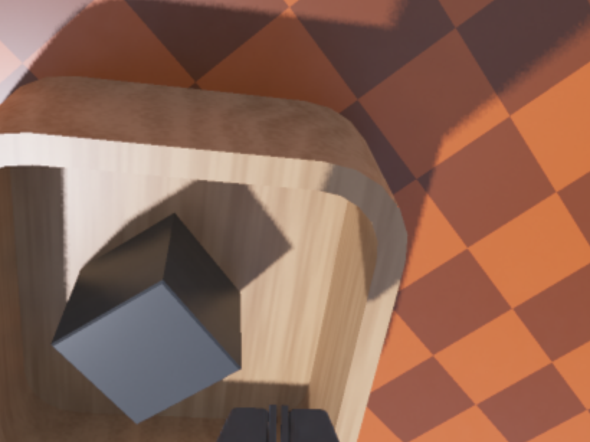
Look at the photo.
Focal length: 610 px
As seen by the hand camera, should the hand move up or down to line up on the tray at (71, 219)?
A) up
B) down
A) up
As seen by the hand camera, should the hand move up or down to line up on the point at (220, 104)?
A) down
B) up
B) up
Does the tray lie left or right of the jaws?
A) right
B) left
B) left
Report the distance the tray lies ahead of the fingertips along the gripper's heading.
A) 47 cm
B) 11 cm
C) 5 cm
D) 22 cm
C) 5 cm
